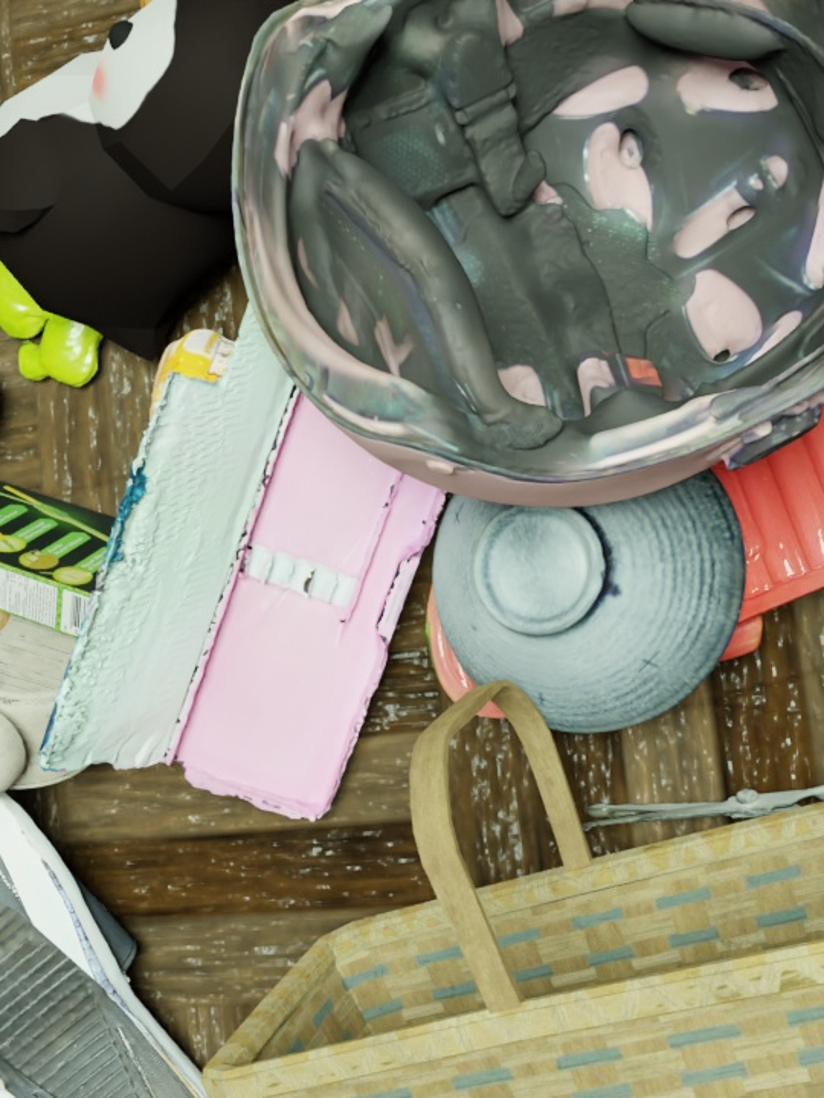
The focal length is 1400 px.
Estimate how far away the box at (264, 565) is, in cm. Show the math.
Endpoints: (255, 314), (114, 767)
Actual size ~ 21.1 cm
Apparent size = sqrt((255 - 114)**2 + (767 - 314)**2) = 474 px
Distance from the camera = focal length * actual size / apparent size = 1400 * 21.1 / 474 = 62.3 cm
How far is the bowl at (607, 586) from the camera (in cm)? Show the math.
Endpoints: (433, 594), (743, 594)
Actual size ~ 12.7 cm
Apparent size = 743 - 433 = 310 px
Distance from the camera = focal length * actual size / apparent size = 1400 * 12.7 / 310 = 57.4 cm
